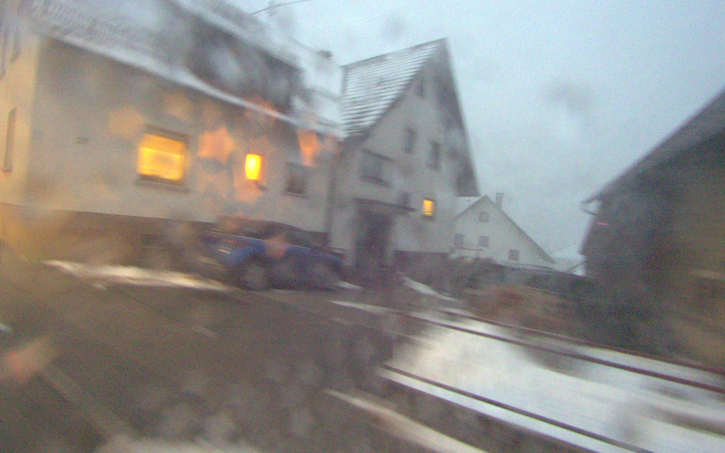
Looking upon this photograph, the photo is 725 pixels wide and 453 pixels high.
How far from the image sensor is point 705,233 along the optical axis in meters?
7.80

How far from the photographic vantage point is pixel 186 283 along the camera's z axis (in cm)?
792

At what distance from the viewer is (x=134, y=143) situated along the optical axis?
8.72 m

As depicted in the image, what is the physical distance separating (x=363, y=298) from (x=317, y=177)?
5099 millimetres

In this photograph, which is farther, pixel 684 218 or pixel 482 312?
pixel 684 218

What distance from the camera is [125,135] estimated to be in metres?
8.58

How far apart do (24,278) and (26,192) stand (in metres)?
2.22

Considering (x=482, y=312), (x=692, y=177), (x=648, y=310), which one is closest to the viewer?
(x=482, y=312)

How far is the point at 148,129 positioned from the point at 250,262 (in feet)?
14.0

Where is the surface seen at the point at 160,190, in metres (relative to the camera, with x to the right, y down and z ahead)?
(-5.06, -1.12, 9.27)

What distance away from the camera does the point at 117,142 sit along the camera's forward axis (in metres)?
8.47

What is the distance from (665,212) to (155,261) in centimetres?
1335

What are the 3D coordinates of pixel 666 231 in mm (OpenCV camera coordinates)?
(7889, -116, 9730)

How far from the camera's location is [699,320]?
778 centimetres

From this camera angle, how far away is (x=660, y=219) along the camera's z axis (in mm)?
10093

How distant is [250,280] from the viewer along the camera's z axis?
8.14 meters

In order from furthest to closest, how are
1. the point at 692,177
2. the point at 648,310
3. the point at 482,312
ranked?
the point at 648,310 → the point at 692,177 → the point at 482,312

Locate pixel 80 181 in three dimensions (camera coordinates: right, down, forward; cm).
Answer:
(-610, -115, 801)

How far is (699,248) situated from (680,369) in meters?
2.68

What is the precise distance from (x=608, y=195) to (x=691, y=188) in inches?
233

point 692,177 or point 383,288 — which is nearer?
point 692,177

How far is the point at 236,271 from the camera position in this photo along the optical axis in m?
7.91

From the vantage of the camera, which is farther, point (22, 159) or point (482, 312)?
point (22, 159)
